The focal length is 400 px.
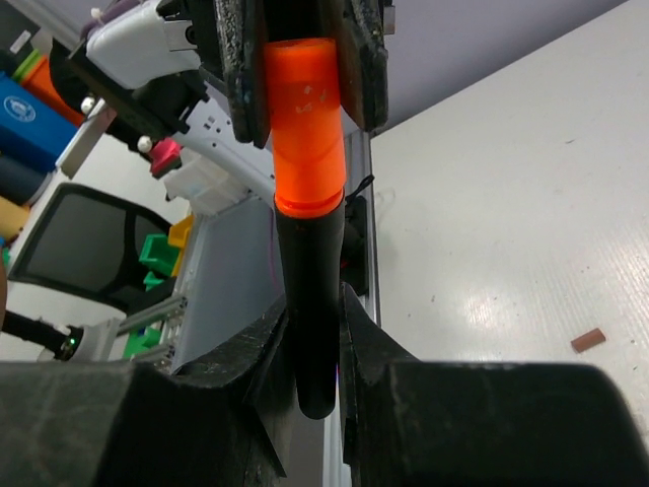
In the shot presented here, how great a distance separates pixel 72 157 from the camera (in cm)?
92.8

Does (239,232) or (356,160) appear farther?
(239,232)

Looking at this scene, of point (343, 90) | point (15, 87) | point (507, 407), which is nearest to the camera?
point (507, 407)

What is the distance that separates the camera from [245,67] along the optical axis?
0.063m

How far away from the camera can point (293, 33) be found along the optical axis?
0.074m

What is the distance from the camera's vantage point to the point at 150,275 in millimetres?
1415

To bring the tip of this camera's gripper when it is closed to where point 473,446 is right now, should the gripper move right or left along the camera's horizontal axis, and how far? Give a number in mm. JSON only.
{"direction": "right", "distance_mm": 16}

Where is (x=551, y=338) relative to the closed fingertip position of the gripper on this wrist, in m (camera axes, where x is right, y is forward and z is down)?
(0.244, 0.281, 0.087)

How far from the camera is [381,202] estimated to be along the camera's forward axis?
704 millimetres

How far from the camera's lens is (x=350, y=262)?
0.658 m

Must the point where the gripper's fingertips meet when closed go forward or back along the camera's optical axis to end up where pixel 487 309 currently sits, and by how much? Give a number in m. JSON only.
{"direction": "forward", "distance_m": 0.341}

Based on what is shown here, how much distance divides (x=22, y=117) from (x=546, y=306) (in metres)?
2.697

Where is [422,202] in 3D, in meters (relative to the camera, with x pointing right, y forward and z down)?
(0.146, 0.645, -0.063)

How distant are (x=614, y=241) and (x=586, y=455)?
50.5cm

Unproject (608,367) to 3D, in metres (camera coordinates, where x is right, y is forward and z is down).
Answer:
(0.272, 0.386, 0.124)

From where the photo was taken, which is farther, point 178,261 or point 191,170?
point 178,261

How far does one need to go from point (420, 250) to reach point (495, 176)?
0.504 feet

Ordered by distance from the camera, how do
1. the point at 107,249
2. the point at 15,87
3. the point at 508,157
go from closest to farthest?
the point at 508,157 → the point at 107,249 → the point at 15,87

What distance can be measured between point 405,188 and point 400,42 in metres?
0.253

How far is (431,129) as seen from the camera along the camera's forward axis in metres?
0.718

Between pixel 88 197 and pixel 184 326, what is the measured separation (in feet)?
2.815

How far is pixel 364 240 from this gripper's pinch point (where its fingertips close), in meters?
0.521

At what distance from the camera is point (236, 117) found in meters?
0.066

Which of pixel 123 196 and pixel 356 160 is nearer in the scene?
pixel 356 160

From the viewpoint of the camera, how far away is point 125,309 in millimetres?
1356

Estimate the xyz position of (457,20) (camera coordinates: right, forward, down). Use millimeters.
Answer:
(209, 654, -365)

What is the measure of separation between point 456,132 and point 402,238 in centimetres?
21.2
